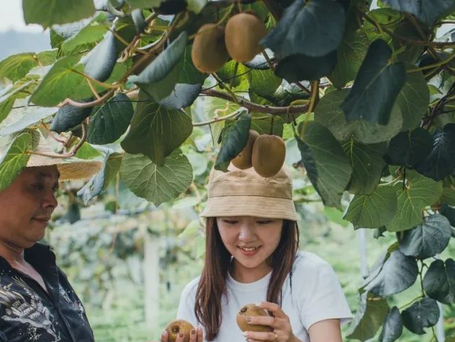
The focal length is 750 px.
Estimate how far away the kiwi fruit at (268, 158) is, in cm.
121.5
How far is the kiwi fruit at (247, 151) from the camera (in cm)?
129.0
